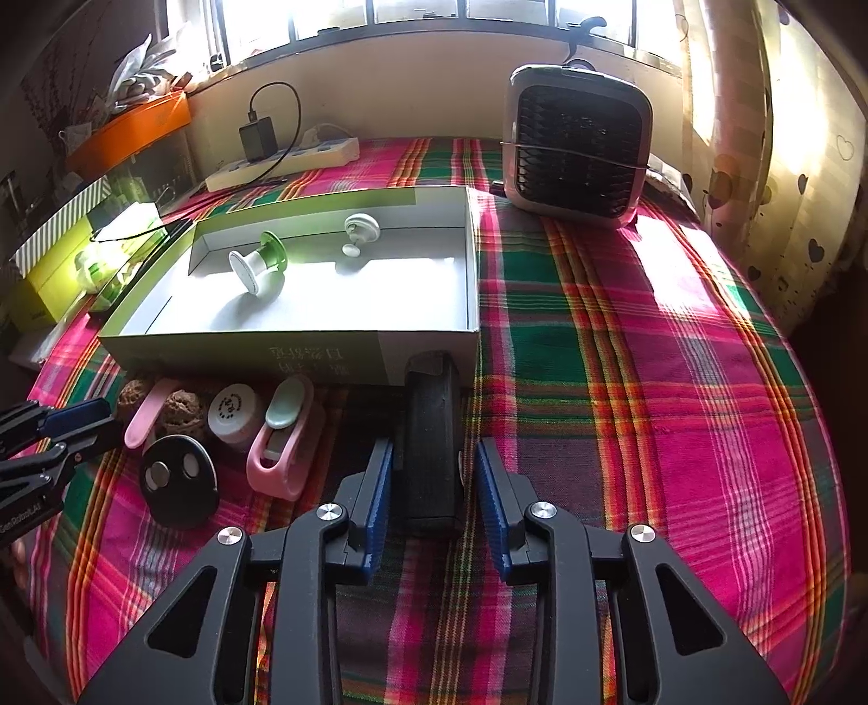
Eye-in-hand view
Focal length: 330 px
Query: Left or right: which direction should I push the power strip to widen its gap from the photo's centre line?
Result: left
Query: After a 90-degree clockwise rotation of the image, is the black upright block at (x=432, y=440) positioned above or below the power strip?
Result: below
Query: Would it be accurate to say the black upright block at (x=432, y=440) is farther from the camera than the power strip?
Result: no
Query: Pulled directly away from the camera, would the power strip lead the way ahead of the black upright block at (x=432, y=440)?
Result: yes
